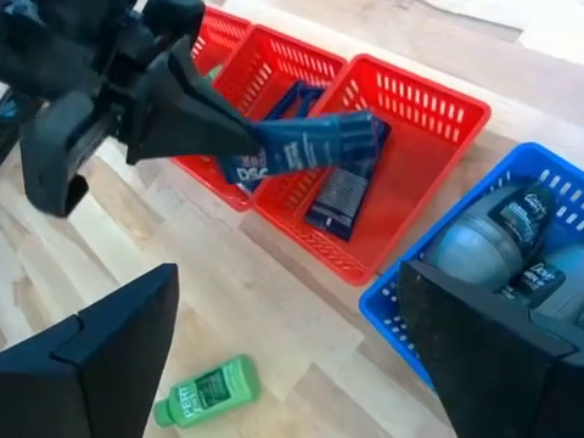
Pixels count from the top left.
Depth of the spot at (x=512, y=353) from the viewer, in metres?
0.074 m.
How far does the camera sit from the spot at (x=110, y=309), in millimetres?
74 mm.
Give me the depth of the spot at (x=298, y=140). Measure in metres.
0.234 m.
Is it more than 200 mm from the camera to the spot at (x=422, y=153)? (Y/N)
Y.
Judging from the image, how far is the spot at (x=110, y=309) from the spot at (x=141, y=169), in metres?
0.415 m.
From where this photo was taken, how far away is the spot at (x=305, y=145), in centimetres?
23.5 cm.
